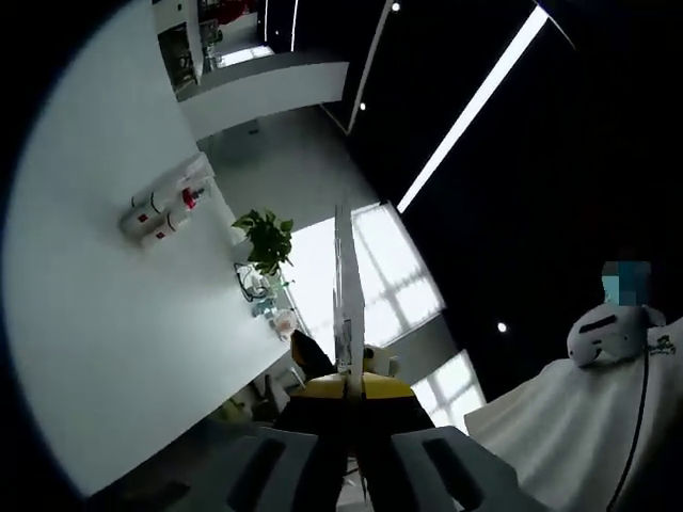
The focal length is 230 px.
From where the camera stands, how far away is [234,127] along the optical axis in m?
2.684

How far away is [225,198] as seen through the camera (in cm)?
246.0

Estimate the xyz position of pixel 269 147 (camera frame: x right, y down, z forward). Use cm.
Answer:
(-120.1, -178.0, 277.0)

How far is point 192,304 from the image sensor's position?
420 millimetres

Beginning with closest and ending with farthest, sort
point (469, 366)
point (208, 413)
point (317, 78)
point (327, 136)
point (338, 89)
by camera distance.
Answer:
point (208, 413), point (317, 78), point (338, 89), point (469, 366), point (327, 136)

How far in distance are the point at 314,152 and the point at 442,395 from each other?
390.2 centimetres

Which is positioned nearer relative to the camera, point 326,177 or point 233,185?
point 233,185

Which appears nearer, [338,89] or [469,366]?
[338,89]

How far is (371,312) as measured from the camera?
264.6cm

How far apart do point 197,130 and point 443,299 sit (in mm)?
3895

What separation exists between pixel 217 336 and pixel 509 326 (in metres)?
2.992

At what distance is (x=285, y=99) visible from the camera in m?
2.140

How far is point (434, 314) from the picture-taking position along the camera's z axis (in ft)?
9.295

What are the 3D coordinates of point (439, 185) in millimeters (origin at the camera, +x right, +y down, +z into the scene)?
(1063, -1043, 2479)

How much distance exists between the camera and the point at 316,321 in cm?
247.4

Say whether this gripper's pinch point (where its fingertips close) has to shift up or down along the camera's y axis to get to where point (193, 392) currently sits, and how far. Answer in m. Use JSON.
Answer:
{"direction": "down", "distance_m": 0.151}

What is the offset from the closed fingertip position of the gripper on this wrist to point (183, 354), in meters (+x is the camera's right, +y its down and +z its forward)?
(-0.294, 0.097, 0.168)

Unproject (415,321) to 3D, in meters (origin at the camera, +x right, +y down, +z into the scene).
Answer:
(0.807, 0.652, 2.747)

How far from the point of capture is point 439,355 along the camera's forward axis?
8.890ft

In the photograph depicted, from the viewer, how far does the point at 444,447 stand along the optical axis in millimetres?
46

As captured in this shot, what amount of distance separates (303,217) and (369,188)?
1.050 metres

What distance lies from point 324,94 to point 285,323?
111.82 inches

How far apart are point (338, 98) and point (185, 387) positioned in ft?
11.223

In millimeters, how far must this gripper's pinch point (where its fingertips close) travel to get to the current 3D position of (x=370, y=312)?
2568

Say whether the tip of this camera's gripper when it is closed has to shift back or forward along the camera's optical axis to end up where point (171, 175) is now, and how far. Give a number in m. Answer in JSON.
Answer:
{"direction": "forward", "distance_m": 0.116}

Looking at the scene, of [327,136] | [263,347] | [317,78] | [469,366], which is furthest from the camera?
[327,136]

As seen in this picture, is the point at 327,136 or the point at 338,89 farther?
the point at 327,136
